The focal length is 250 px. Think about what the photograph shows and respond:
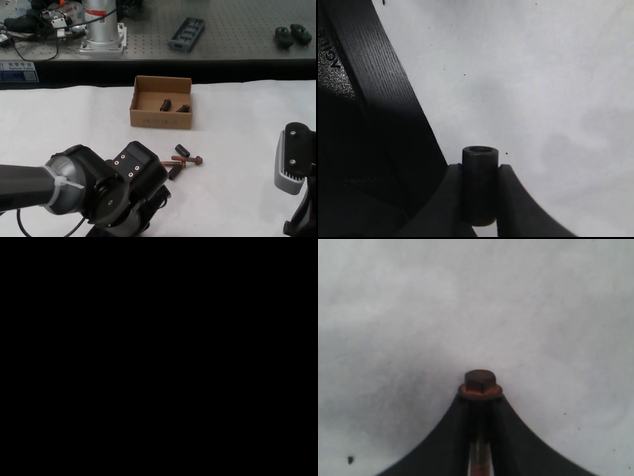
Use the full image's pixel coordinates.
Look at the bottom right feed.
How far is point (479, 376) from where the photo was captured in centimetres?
11.4

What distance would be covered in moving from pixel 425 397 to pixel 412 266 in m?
0.064

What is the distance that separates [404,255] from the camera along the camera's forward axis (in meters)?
0.113

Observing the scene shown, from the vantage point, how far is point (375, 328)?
116mm

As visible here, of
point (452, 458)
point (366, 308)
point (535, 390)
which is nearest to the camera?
point (452, 458)

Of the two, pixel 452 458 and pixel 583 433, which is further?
pixel 583 433

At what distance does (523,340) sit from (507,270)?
0.038 metres

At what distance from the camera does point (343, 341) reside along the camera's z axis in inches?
4.47

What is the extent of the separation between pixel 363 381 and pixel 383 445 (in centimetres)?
3.4

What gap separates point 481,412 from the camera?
0.107 m

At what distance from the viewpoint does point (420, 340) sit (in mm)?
122

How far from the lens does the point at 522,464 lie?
65 millimetres

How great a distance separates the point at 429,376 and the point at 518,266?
0.073 meters

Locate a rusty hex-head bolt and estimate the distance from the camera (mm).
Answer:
[480, 382], 108 mm

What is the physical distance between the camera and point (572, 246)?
0.435ft

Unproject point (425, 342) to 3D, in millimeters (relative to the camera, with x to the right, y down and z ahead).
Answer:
(-25, -7, 122)

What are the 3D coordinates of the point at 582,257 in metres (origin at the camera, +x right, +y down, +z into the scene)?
(0.059, -0.055, 0.135)
